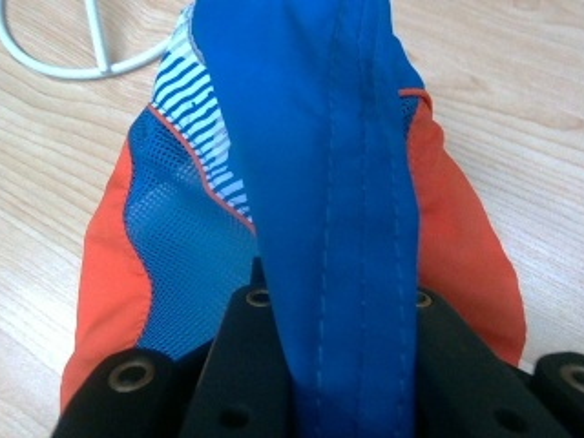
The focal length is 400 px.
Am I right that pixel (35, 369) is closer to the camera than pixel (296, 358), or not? no
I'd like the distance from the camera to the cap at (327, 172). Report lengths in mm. The distance from the camera to the cap at (327, 172) is 76 mm.
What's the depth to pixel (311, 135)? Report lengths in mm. The camera sees pixel (311, 135) at a depth of 79 mm.
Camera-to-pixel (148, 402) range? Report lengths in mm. The camera is separated from pixel (148, 402) by 55 mm.
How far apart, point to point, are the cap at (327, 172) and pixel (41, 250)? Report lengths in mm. Measured point to point, the cap at (327, 172) and pixel (41, 250) are 171 mm apart.
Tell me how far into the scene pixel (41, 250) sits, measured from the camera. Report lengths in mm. In this image, the depth of pixel (41, 250) is roughly 187 mm.
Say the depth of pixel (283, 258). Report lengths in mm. The distance from the camera to pixel (283, 258) comes out to 73 mm.
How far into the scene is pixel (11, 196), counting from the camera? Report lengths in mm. The estimated depth of pixel (11, 196) from the camera is 196 mm.
